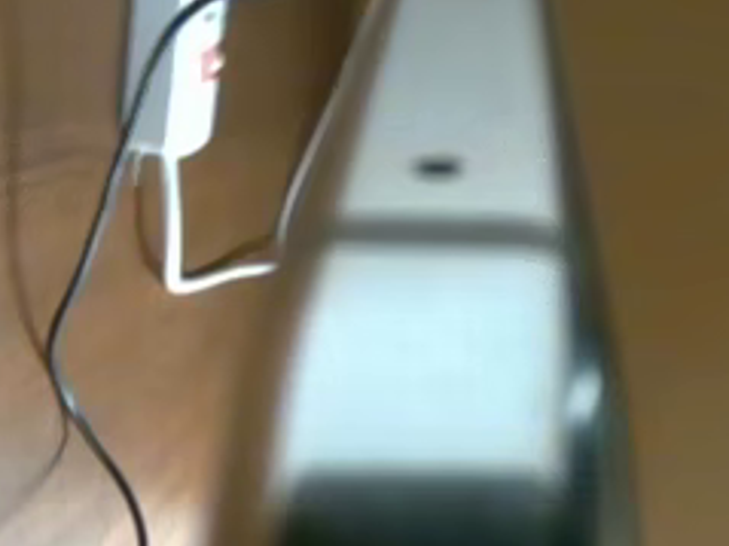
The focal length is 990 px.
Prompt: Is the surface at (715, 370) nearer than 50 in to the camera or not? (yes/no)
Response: yes

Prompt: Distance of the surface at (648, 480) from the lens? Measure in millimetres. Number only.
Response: 860

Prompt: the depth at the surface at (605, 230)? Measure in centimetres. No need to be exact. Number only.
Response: 83

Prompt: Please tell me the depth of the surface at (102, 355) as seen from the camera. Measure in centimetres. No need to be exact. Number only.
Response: 53

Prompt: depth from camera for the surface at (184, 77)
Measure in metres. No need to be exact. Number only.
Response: 0.50

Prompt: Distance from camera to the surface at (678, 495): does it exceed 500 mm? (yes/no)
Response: yes

